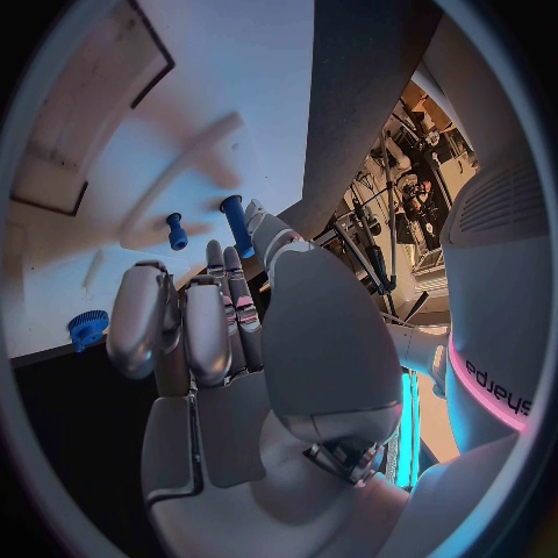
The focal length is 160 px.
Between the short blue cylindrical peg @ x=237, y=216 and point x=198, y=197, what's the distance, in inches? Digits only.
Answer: 1.3
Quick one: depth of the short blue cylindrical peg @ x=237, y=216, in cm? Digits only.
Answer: 11.8
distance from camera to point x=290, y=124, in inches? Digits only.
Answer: 3.7
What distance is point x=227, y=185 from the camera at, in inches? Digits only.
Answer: 4.3
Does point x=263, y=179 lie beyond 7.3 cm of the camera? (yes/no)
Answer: yes
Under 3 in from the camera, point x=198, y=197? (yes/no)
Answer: no
